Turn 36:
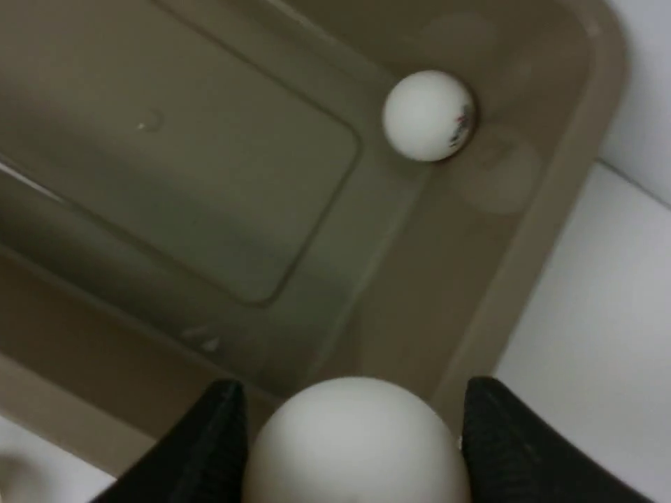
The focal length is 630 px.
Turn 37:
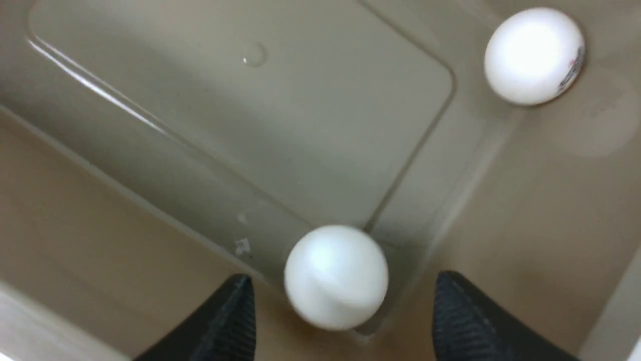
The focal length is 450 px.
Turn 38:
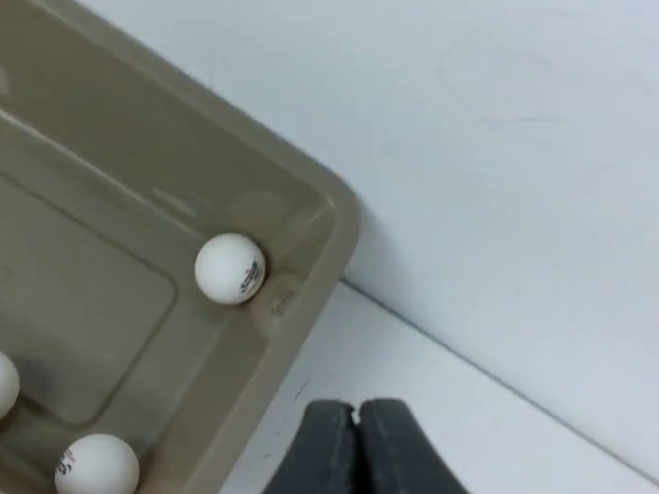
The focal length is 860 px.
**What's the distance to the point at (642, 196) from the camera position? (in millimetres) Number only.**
359

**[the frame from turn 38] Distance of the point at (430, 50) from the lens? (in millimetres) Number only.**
350

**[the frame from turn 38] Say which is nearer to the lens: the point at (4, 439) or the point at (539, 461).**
point at (4, 439)

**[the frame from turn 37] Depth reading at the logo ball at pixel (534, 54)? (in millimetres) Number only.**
184

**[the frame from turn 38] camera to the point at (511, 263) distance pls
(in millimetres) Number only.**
442

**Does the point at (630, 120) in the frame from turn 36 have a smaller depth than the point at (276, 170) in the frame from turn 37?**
no

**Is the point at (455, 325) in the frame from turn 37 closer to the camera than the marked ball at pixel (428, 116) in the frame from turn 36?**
yes

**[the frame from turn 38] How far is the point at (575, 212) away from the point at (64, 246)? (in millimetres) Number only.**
279

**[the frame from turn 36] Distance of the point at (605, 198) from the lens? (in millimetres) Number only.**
324

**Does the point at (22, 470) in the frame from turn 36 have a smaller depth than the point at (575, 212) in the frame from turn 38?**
yes

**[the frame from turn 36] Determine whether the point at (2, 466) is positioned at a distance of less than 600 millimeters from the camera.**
yes

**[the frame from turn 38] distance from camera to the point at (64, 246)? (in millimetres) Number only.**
487

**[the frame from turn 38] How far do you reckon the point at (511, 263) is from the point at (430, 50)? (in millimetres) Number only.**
138

